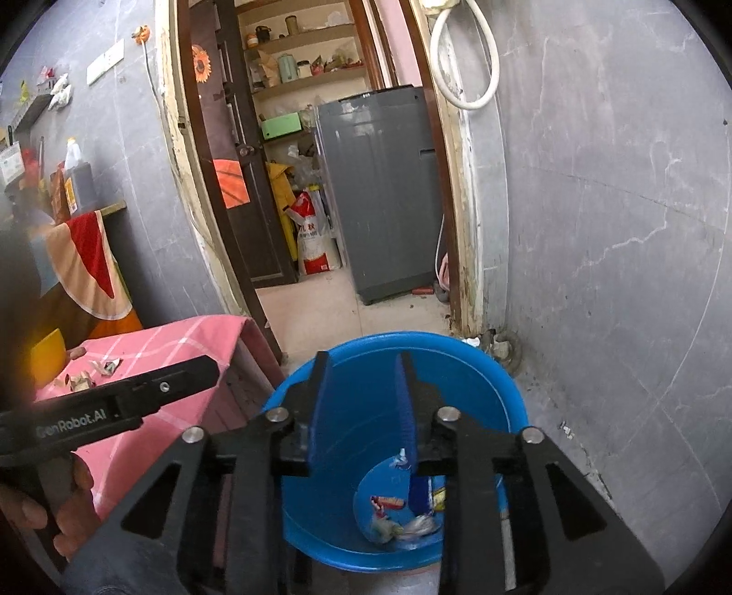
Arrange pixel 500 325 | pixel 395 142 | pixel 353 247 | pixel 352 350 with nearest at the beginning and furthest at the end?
pixel 352 350 < pixel 500 325 < pixel 395 142 < pixel 353 247

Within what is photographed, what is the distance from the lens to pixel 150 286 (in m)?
0.68

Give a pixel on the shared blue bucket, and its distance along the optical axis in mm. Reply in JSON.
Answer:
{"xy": [481, 362], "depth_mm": 269}

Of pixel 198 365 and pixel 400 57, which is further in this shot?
pixel 400 57

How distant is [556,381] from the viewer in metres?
0.57

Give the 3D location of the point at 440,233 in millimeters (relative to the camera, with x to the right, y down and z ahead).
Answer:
(326, -237, 1101)

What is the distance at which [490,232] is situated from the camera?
0.71 m

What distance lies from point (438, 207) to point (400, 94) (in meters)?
0.47

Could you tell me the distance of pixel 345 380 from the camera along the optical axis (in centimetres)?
34.4

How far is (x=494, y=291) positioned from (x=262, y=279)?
126.8cm

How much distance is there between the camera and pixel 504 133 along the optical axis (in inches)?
22.26

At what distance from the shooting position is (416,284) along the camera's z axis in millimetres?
1203

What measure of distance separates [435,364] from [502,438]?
258mm

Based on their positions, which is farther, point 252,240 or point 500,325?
point 252,240

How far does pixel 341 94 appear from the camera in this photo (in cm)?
157.9

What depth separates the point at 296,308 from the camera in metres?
1.35

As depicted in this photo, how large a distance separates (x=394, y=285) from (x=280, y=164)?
0.94m

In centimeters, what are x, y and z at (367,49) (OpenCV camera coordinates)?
(4.4, -158.7, 133.4)
